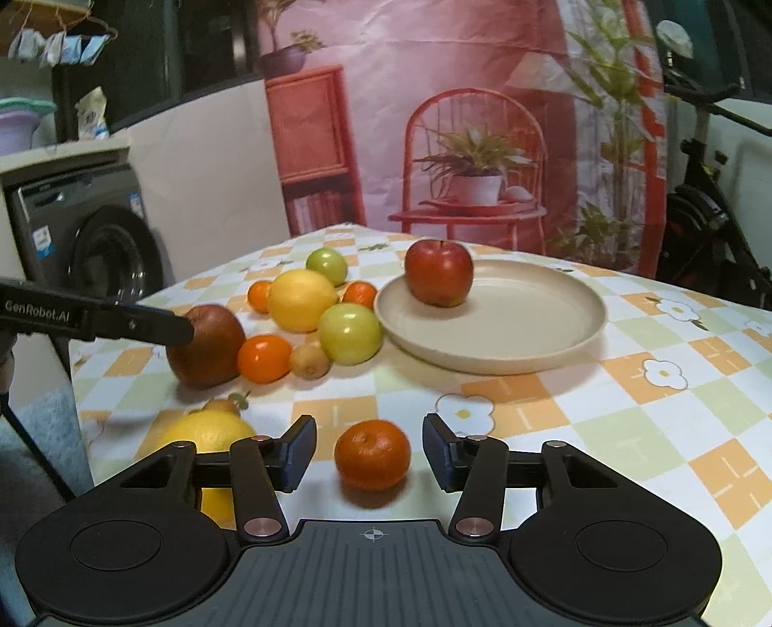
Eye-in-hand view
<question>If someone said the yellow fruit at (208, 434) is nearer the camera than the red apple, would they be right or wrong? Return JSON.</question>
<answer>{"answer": "right"}</answer>
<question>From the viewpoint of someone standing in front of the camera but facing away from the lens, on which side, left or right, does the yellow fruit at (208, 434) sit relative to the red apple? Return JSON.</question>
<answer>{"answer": "left"}</answer>
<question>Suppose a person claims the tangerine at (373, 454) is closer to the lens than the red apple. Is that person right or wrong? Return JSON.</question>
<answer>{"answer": "right"}</answer>
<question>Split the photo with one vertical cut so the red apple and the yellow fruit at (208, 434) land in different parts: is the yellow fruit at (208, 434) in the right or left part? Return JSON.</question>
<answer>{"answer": "left"}</answer>
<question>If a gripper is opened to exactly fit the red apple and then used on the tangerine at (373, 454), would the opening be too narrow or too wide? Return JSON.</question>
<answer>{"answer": "too wide"}</answer>
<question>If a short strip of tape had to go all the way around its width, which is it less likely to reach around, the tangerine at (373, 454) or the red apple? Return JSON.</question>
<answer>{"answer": "the red apple"}</answer>
